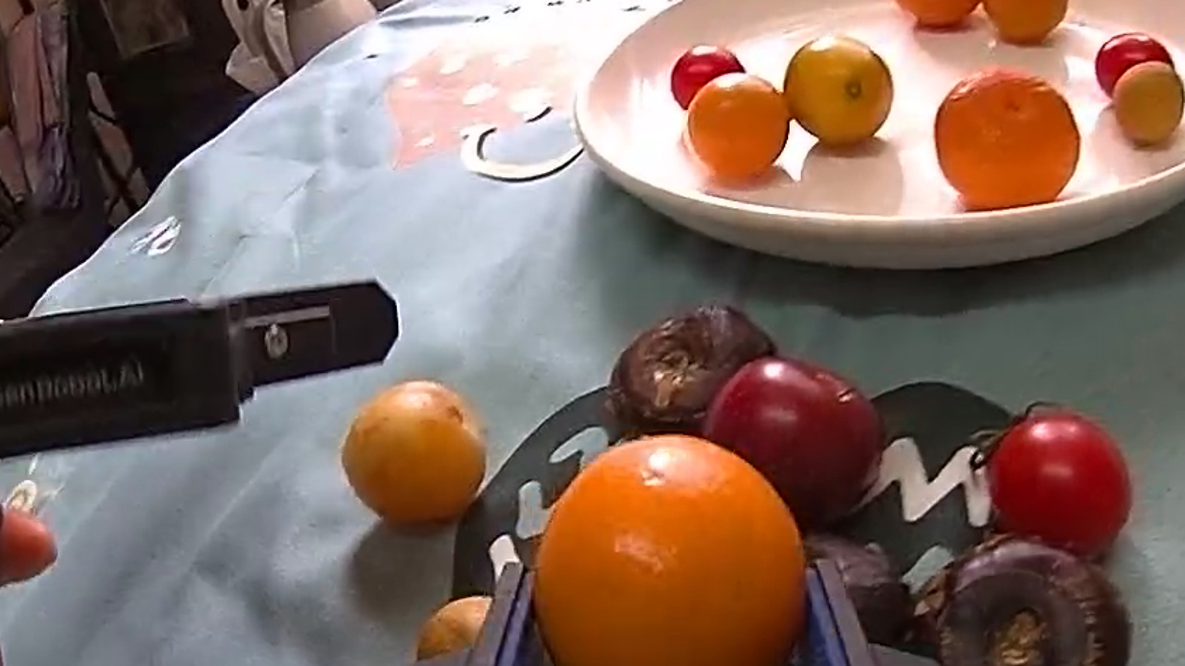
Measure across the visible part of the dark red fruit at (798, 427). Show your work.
Real span ≈ 3.7 cm
Edges: (737, 371), (866, 490)
Span in the image = sqrt((866 - 737)^2 + (490 - 371)^2) = 176 px
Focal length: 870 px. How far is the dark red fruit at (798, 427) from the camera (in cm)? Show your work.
Depth = focal length * real span / span in the image = 870 * 3.7 / 176 = 18.3 cm
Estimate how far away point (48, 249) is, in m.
1.511
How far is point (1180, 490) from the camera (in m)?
0.169
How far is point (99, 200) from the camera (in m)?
1.639
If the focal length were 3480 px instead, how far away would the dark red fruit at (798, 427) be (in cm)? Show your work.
Depth = focal length * real span / span in the image = 3480 * 3.7 / 176 = 73.2 cm
